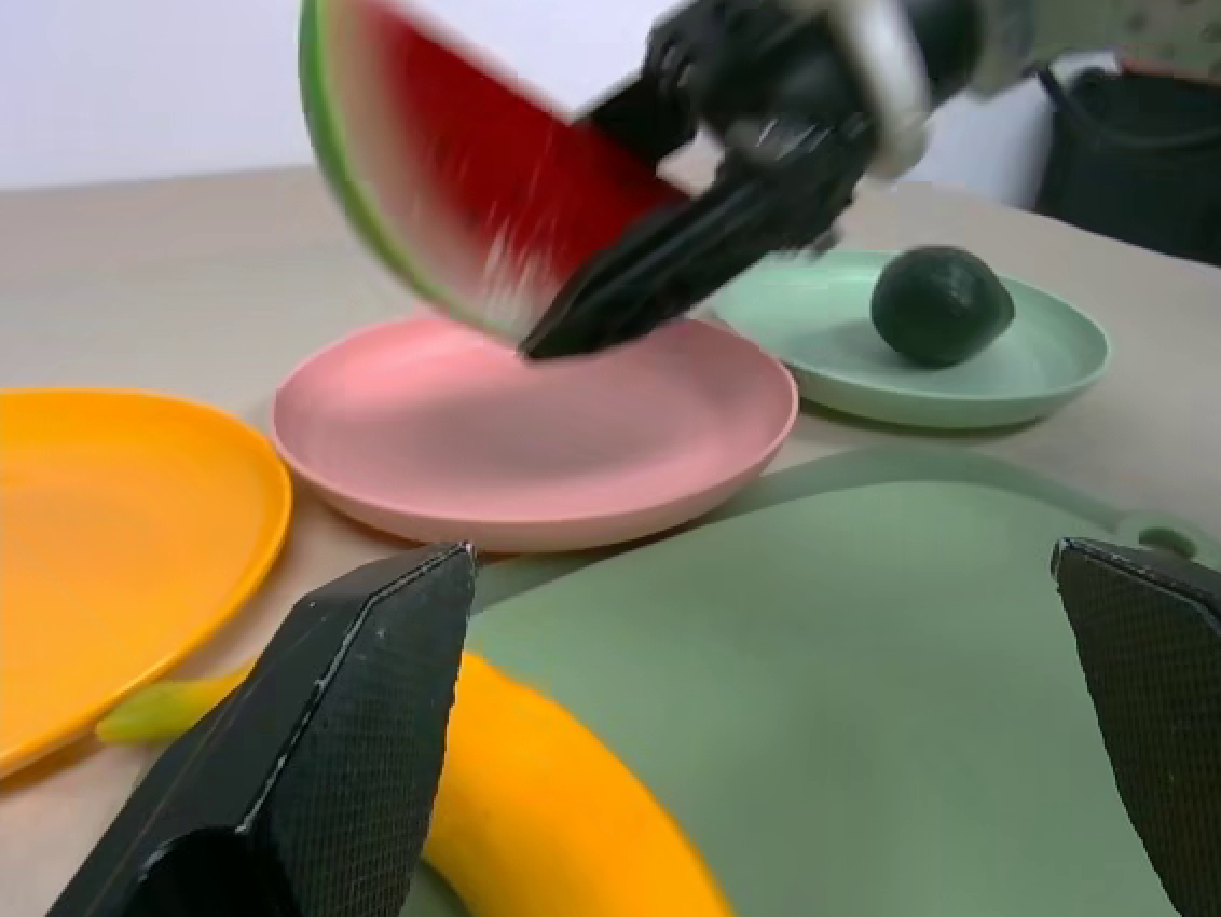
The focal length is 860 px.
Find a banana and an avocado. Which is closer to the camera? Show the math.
Banana: pixel (596, 902), depth ~ 13.7 cm
Avocado: pixel (941, 307), depth ~ 38.7 cm
Comparison: 13.7 < 38.7
Closer to the camera: banana
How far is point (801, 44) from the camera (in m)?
0.209
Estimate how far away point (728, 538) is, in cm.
28.0
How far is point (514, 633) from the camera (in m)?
0.236
